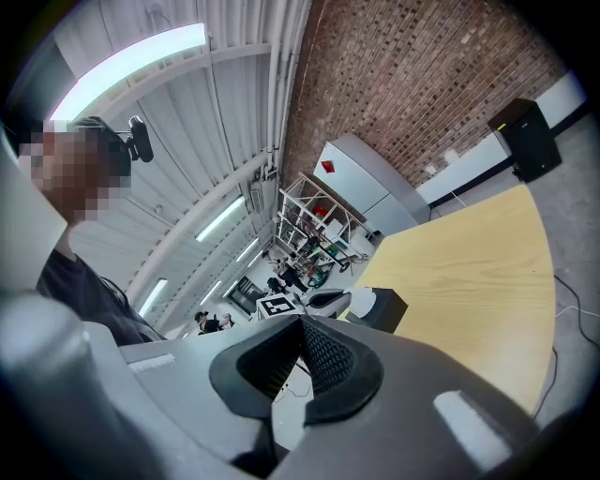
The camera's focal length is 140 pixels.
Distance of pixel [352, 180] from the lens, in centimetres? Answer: 147.2cm
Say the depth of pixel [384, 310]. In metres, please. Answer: 0.266m
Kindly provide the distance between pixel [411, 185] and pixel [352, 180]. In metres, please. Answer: 0.839m
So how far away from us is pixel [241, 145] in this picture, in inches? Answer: 80.5in
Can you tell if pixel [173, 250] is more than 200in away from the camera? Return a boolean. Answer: false
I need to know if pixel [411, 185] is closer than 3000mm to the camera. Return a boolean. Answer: true
